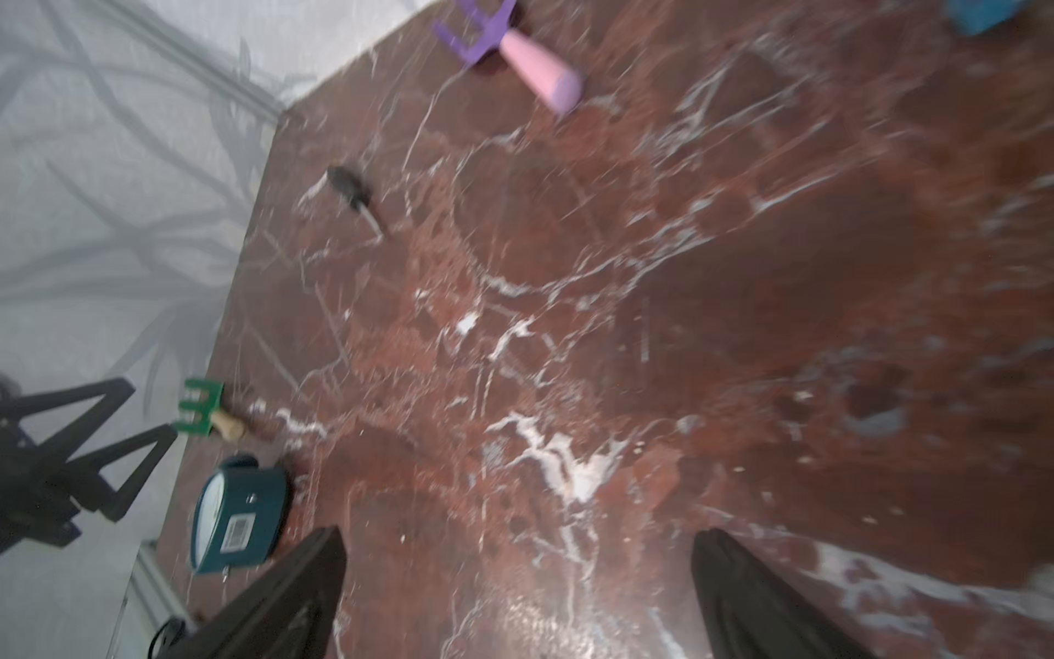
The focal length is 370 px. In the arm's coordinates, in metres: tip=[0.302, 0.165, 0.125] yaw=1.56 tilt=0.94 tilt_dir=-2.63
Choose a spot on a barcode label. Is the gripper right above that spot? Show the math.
Barcode label: pixel (236, 535)
Spot straight below the gripper: (650, 503)
Gap right in the image ≈ -0.363 m
Gap up in the image ≈ -0.044 m
Image right, in the arm's axes = (cos(yaw), sin(yaw)) = (cos(1.56), sin(1.56)) = (0.011, 1.000)
Image up, in the arm's axes = (-sin(yaw), cos(yaw)) = (-1.000, 0.011)
Move = gap right × image right + gap up × image up = -0.363 × (0.011, 1.000) + (-0.044) × (-1.000, 0.011) = (0.040, -0.363) m
New position = tip + move = (0.302, 0.165) + (0.040, -0.363) = (0.342, -0.198) m
Distance to move = √(0.040² + (-0.363)²) = 0.365 m
Lined up (within 0.02 m)? 0.365 ≥ 0.02, so no
